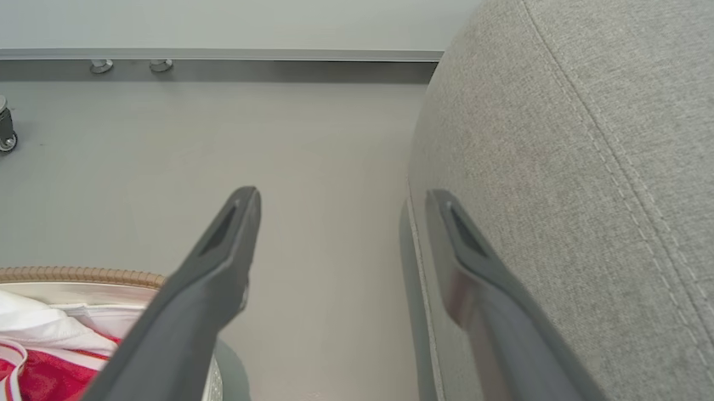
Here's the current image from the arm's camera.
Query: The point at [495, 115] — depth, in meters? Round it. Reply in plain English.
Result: Seen from the camera, the point at [495, 115] lies at a depth of 0.25 metres.
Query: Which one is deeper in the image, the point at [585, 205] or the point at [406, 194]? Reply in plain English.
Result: Seen from the camera, of the point at [406, 194] and the point at [585, 205] the further one is the point at [406, 194].
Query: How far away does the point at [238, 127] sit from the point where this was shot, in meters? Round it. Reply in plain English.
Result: The camera sees the point at [238, 127] at a depth of 0.63 metres.
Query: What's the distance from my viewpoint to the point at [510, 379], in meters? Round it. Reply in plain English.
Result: The distance between the lens and the point at [510, 379] is 0.07 metres.
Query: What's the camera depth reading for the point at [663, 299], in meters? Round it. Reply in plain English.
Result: From the lens, the point at [663, 299] is about 0.16 metres away.
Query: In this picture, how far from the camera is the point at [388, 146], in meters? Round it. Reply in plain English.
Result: The point at [388, 146] has a depth from the camera of 0.62 metres.
